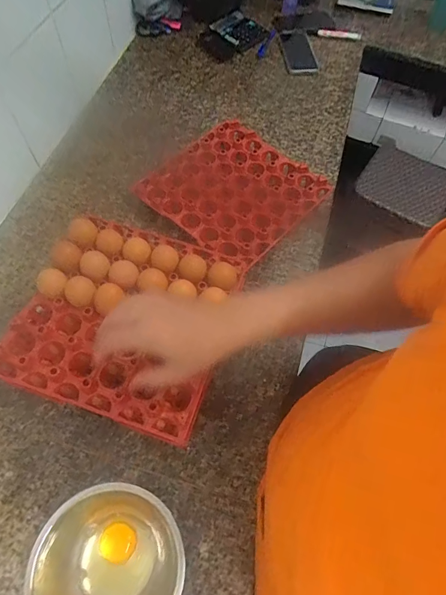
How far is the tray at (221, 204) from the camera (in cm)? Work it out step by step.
Edges: (135, 193), (331, 186)
True span: about 39.1 cm
Span in pixels = sqrt((331 - 135)^2 + (193 - 186)^2) = 196 px
Focal length: about 380 px
Depth = focal length * true span / span in pixels = 380 * 39.1 / 196 = 75.8 cm
